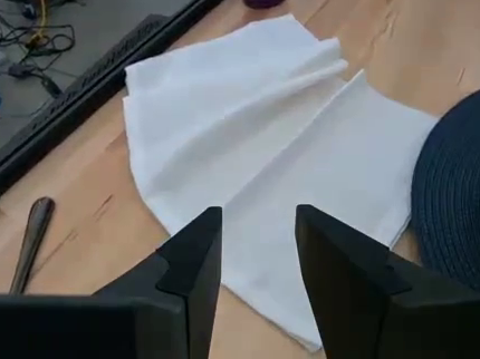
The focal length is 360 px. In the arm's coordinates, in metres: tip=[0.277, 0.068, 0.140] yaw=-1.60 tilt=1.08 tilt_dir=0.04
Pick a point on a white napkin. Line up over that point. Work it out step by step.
White napkin: pixel (260, 137)
Where the gripper would land: (277, 356)
Error right in the picture ≈ 0.001 m
Error up in the picture ≈ 0.188 m
Picture right, in the arm's axes = (cos(yaw), sin(yaw)) = (cos(-1.60), sin(-1.60)) = (-0.029, -1.000)
Picture up, in the arm's axes = (-sin(yaw), cos(yaw)) = (1.000, -0.029)
Move = error right × picture right + error up × picture up = 0.001 × (-0.029, -1.000) + 0.188 × (1.000, -0.029) = (0.188, -0.006) m
Target = tip + move = (0.277, 0.068) + (0.188, -0.006) = (0.465, 0.062) m
Length of the move = √(0.188² + (-0.006)²) = 0.188 m
Lined up to begin with (within 0.02 m)? 0.188 ≥ 0.02, so no
